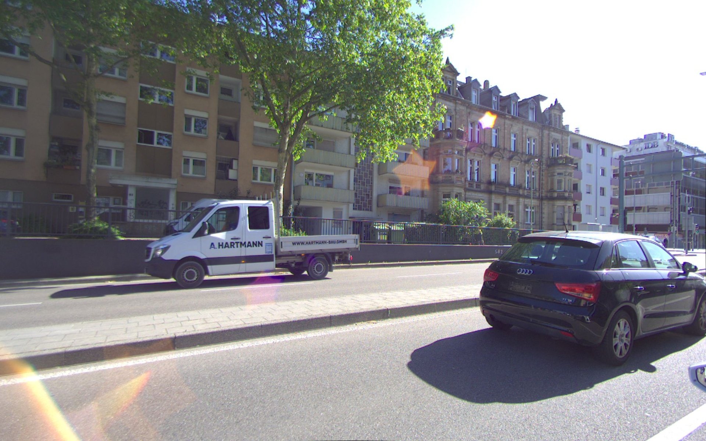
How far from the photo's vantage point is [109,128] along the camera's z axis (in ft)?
73.6

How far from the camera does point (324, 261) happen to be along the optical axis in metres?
11.5

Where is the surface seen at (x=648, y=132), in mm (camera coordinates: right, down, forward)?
(59963, -17901, 74207)

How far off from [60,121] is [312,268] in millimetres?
19217

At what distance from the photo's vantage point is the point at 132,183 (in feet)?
70.2

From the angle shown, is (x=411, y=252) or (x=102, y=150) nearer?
(x=411, y=252)

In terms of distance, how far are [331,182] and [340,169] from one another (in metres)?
1.35

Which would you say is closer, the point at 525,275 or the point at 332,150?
the point at 525,275

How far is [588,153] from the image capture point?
165ft

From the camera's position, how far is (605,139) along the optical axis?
5173 cm

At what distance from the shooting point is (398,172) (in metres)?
32.1

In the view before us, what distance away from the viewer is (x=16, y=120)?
66.5 ft

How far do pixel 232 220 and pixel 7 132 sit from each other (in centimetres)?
1968

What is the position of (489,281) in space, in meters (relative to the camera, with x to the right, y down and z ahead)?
(1.53, 0.64, 4.13)

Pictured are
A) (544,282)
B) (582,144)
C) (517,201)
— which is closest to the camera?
(544,282)

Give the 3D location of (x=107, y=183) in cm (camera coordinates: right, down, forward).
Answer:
(-1535, -235, 2241)

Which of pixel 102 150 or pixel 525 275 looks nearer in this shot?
pixel 525 275

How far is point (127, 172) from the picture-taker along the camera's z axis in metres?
21.2

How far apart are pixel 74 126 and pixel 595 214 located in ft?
194

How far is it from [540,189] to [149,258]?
4438 centimetres

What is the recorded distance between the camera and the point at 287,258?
10.8 m

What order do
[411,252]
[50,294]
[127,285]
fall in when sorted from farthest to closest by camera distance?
[411,252] > [127,285] > [50,294]

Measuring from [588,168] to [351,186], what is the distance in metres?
38.6
